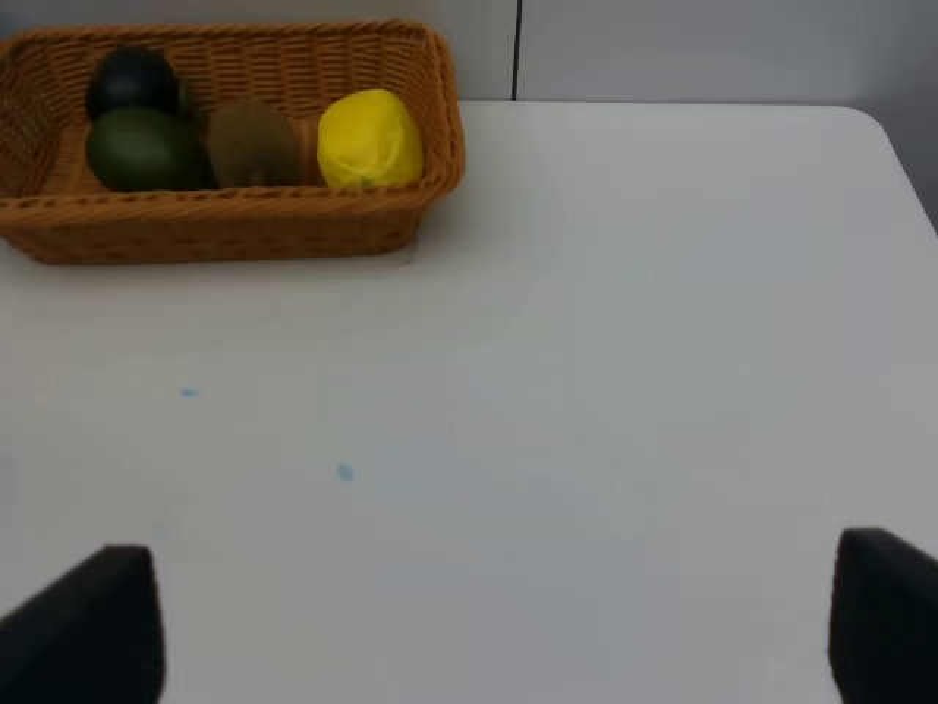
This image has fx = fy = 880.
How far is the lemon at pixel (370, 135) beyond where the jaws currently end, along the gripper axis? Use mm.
375
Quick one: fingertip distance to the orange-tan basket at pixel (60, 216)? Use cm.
37.0
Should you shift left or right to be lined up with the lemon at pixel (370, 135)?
left
